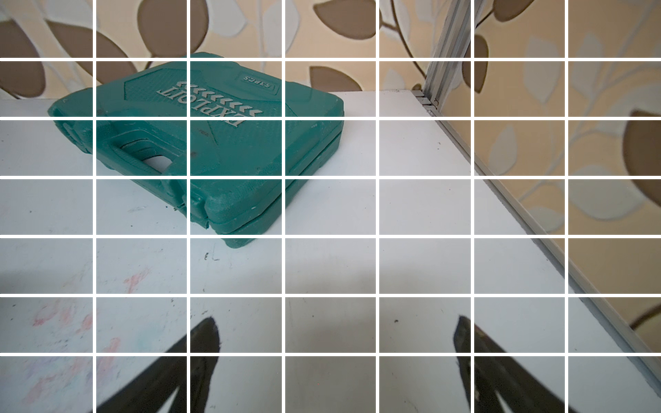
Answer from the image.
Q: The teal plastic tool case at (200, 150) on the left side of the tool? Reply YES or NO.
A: YES
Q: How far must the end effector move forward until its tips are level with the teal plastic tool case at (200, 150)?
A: 12.5 cm
